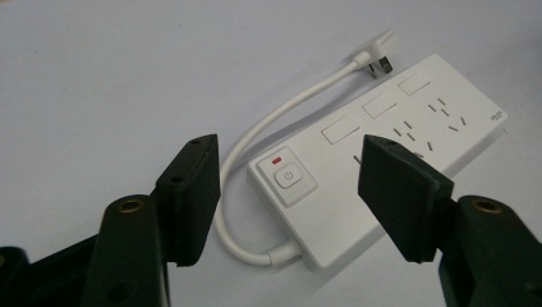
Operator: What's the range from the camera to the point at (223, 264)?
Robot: 18.8 cm.
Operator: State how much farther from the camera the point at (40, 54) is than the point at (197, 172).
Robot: 17.0 cm.
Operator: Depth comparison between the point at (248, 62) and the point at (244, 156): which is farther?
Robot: The point at (248, 62).
